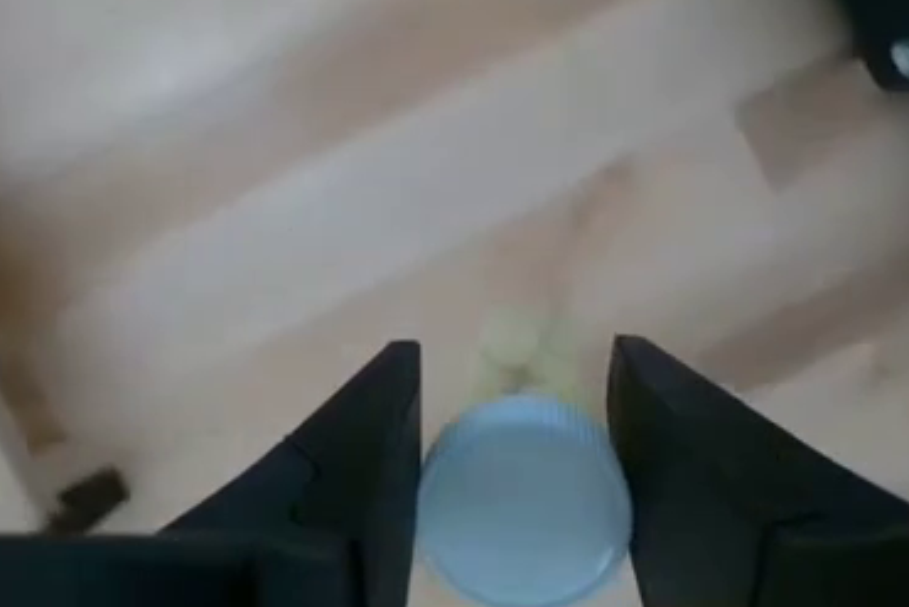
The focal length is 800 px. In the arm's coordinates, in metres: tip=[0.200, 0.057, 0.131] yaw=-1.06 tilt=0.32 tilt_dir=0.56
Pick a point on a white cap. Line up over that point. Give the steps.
White cap: at (524, 507)
Spot straight below the gripper: (504, 376)
Error right in the picture: about 0.001 m
Error up in the picture: about -0.011 m
Picture right, in the arm's axes = (cos(yaw), sin(yaw)) = (cos(-1.06), sin(-1.06)) = (0.489, -0.872)
Picture up, in the arm's axes = (-sin(yaw), cos(yaw)) = (0.872, 0.489)
Move = error right * picture right + error up * picture up = 0.001 * (0.489, -0.872) + (-0.011) * (0.872, 0.489) = (-0.009, -0.006) m
Target = tip + move = (0.200, 0.057) + (-0.009, -0.006) = (0.191, 0.051) m
Length of the move = sqrt((-0.009)^2 + (-0.006)^2) = 0.011 m
Lined up before the move (within 0.02 m)? 0.011 < 0.02, so yes
